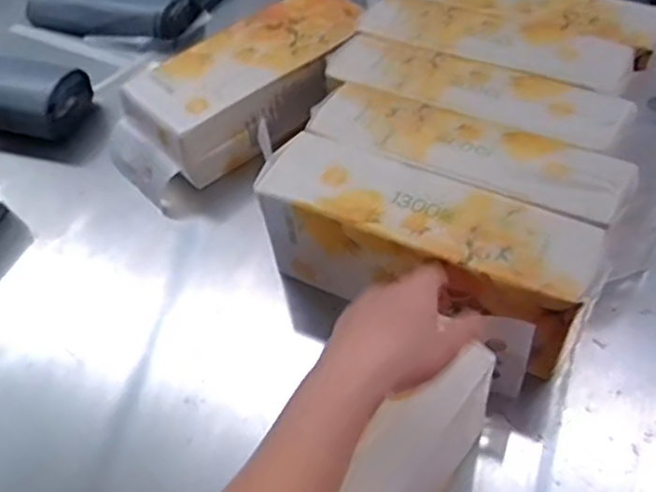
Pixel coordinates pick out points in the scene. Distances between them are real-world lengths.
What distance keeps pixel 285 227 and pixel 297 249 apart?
3.2cm

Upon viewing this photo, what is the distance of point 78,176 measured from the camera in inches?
34.10

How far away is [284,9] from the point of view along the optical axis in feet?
2.924

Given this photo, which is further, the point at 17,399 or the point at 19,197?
the point at 19,197

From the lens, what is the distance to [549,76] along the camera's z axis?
707 mm

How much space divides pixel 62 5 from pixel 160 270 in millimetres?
531

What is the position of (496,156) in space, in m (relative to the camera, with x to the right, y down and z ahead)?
(0.158, -0.083, 0.623)

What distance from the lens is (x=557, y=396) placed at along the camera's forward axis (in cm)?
60.6

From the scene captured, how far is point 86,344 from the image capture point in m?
0.700

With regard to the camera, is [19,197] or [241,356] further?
[19,197]

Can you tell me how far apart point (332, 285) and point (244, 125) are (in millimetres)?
241

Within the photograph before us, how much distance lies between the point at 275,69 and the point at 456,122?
0.254m

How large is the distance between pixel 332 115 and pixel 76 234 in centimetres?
34.5

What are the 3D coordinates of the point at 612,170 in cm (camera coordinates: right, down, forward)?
(26.1, -6.9, 60.3)

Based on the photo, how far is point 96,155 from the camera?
88.3 centimetres

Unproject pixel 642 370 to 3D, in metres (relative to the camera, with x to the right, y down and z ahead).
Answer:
(0.297, 0.117, 0.613)

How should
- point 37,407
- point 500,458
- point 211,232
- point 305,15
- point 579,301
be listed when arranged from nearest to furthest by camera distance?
1. point 579,301
2. point 500,458
3. point 37,407
4. point 211,232
5. point 305,15

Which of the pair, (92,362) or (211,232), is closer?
(92,362)

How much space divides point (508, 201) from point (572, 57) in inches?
8.44

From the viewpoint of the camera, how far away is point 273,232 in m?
0.680

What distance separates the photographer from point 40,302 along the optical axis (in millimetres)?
748

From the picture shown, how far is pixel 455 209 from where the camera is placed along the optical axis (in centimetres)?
60.0

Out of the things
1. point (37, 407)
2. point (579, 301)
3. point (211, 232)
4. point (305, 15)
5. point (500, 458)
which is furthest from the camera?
point (305, 15)
